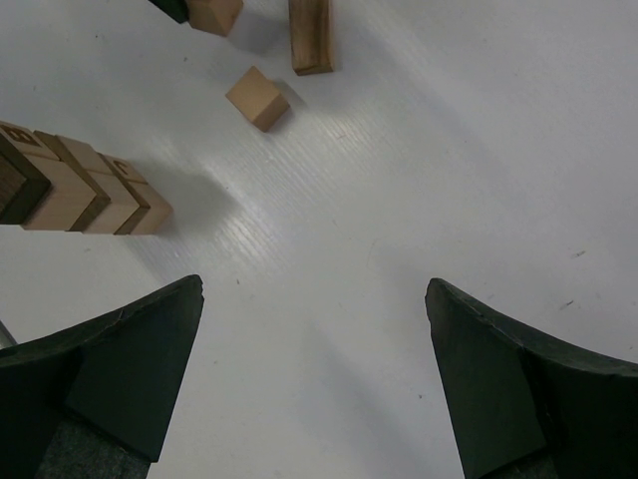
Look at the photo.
1. Sliding a ruler held flat across the picture from its top edge downward, which of the plain oblong block at pixel (253, 95) or the longer block at pixel (304, 19) does the ruler reach first?
The longer block.
2. In a mirrored copy of the camera image, which side of the dark brown block at pixel (25, 187) would the longer block at pixel (304, 19) appear on: right or left?
Left.
3. Which side of the longer block at pixel (304, 19) is the inner side, facing the dark brown block at pixel (25, 187), in the image, left or right?
Left.
4. Using a heat-style depth colormap where near is light and far is dark, would the plain oblong block at pixel (253, 95) or the dark brown block at pixel (25, 187) be the darker patch? Answer the dark brown block at pixel (25, 187) or the plain oblong block at pixel (253, 95).
The plain oblong block.
5. If a printer prints this photo starting from its bottom edge, which of the plain oblong block at pixel (253, 95) or the dark brown block at pixel (25, 187) gets printed first?
The dark brown block.
6. Which of the longer block at pixel (304, 19) or the dark brown block at pixel (25, 187) could the wrist camera touch with a shorter straight move?
The dark brown block.
